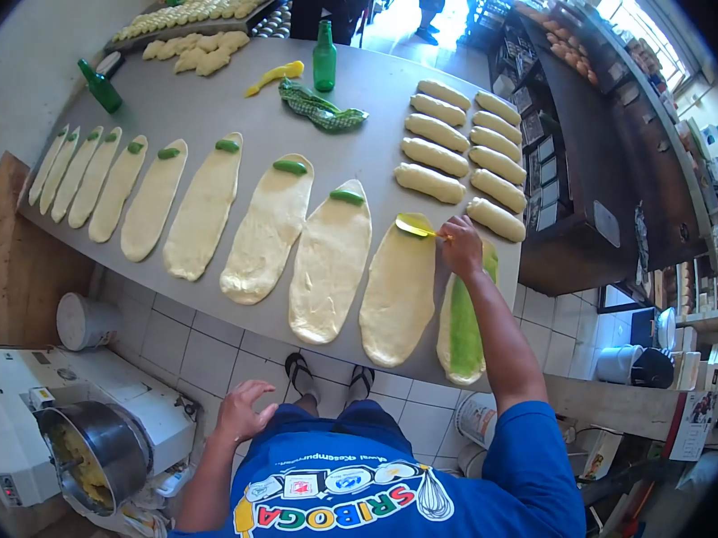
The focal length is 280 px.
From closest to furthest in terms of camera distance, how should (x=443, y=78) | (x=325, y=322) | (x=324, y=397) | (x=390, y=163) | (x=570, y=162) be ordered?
1. (x=325, y=322)
2. (x=390, y=163)
3. (x=443, y=78)
4. (x=570, y=162)
5. (x=324, y=397)

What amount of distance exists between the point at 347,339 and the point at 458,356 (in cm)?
23.8

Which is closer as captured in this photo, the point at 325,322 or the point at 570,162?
the point at 325,322

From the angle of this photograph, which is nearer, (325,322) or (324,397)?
(325,322)

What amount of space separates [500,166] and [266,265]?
61.1 centimetres

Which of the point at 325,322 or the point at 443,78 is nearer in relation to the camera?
the point at 325,322

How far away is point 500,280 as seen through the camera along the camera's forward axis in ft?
1.92

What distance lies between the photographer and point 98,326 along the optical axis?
3.897ft

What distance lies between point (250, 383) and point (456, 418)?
52.27 inches

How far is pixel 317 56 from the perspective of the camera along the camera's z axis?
2.287ft

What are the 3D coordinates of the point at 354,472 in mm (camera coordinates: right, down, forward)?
(-1, 240, 259)

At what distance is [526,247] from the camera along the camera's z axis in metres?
1.24

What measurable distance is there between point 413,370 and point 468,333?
0.477 ft

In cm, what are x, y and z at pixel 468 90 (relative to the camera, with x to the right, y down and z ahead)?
(36.3, -57.6, 70.4)

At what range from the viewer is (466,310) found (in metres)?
0.55

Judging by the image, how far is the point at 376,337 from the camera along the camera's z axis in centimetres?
52.0

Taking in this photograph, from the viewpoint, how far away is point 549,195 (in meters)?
1.11

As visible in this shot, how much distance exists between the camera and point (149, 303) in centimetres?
133.4

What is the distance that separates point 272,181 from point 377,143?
0.894ft

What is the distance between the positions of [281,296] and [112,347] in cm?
170.5

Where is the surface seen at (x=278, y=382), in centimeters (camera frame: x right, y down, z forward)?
(-41.1, 58.4, 129.0)

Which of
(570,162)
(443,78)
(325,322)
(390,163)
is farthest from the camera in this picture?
(570,162)

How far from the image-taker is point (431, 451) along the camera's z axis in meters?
1.33
